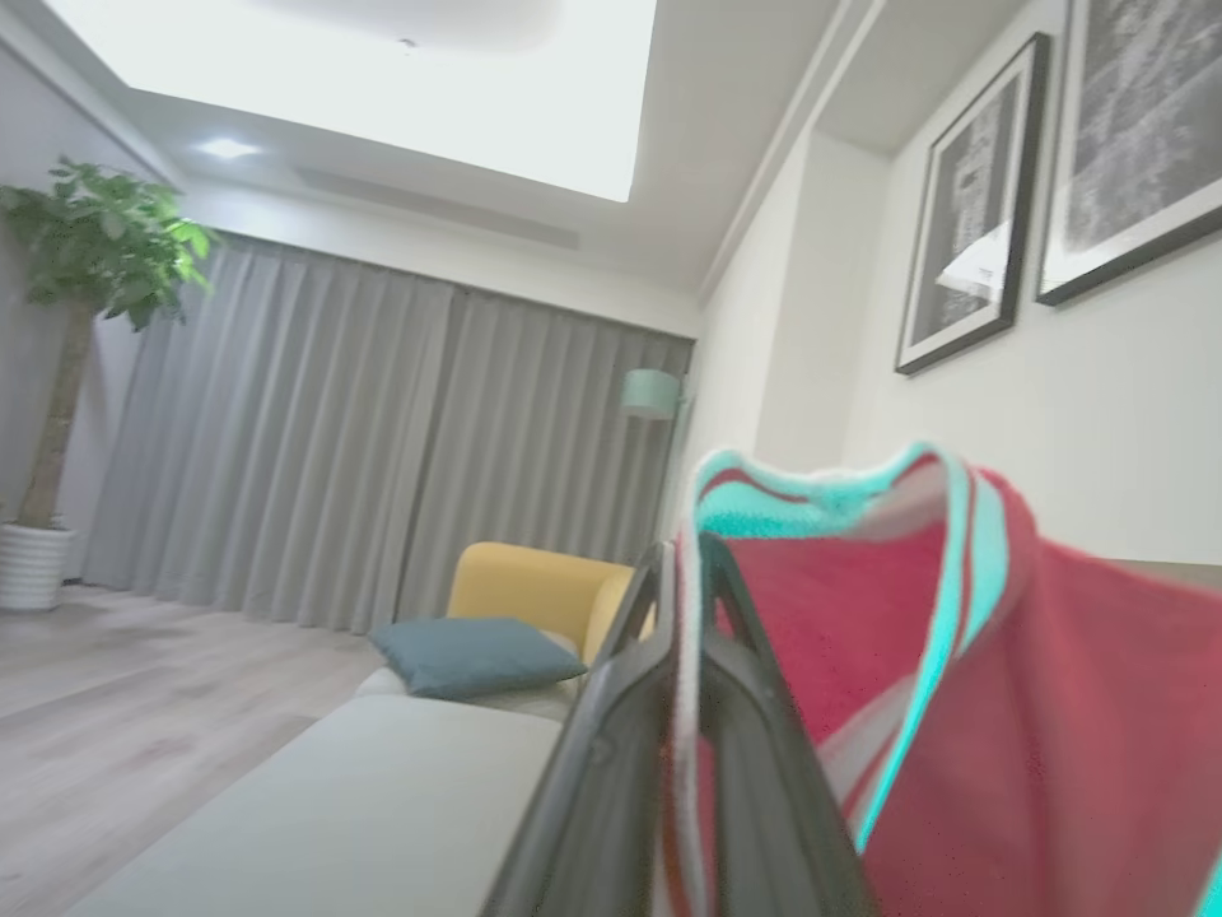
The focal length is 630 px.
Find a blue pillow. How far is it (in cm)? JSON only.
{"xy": [460, 657], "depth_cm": 159.2}
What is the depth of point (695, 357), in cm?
369.5
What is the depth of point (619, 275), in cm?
374.6
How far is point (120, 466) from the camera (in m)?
3.30
